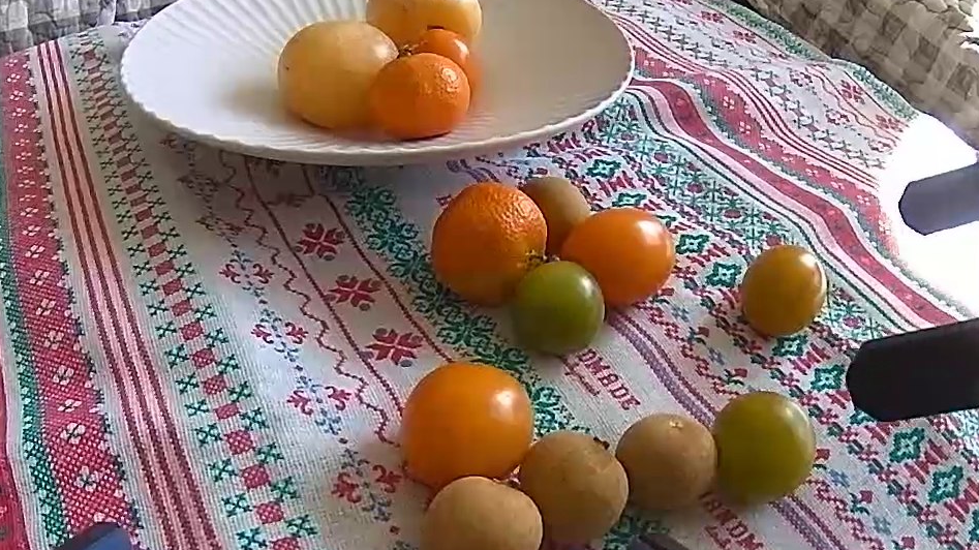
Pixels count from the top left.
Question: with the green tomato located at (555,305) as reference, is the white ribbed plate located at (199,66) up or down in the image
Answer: up

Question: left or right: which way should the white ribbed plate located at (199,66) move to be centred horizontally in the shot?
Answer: right

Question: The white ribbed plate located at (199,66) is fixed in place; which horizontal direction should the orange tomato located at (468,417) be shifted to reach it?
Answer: left

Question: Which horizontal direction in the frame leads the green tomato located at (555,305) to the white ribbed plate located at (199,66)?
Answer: left

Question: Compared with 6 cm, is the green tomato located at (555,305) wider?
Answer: Nope

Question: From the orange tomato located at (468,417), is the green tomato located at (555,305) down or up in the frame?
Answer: up

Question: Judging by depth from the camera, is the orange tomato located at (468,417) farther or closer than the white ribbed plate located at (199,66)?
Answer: closer

